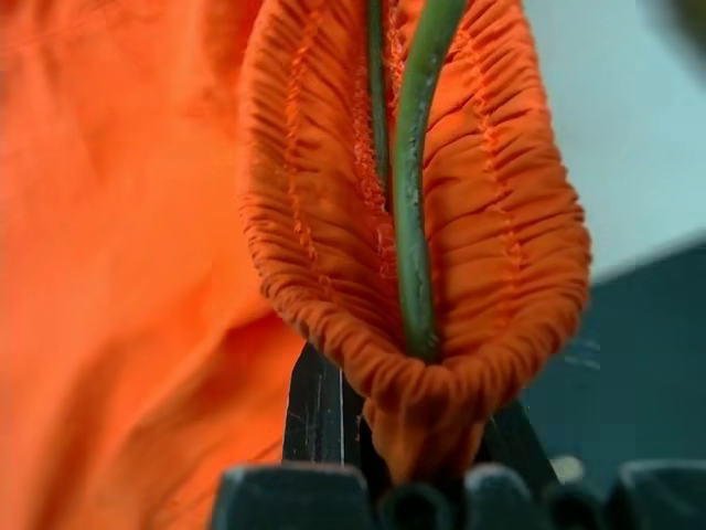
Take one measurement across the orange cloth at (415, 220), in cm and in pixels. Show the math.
Physical size ≈ 5.0 cm
Endpoints: (258, 268), (565, 176)
Apparent size = √((565 − 258)² + (268 − 176)²) = 320 px
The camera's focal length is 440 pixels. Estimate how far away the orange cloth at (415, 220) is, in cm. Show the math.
Distance from the camera = focal length × physical size ÷ apparent size = 440 × 5.0 ÷ 320 = 6.9 cm
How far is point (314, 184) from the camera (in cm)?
7.9
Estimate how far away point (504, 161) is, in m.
0.072
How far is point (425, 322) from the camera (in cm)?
6.8
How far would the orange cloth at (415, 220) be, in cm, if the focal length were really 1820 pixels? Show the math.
Distance from the camera = focal length × physical size ÷ apparent size = 1820 × 5.0 ÷ 320 = 28.4 cm
